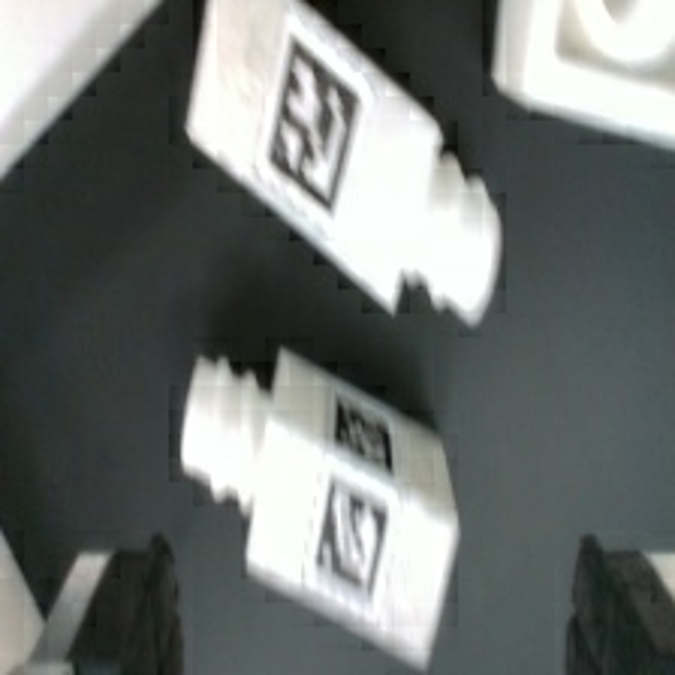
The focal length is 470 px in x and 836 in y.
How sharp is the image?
The image is blurry and low in detail, with bright white areas that look washed out.
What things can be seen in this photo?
Two white blocky pieces with ridged ends and black-and-white square markers, parts of other white objects at the edges, a dark surface, and dark gripper fingers.
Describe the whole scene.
Two white blocky parts with ridged, screw-like ends lie on a dark surface, each carrying black-and-white square markers. More white objects are partly visible at the edges of the view. Dark gripper fingers show in the two bottom corners, and nothing is held between them.
Which of the two, the surface at 88,360 or the white blocky plastic leg seen at 317,498, is further from the camera?
the surface at 88,360
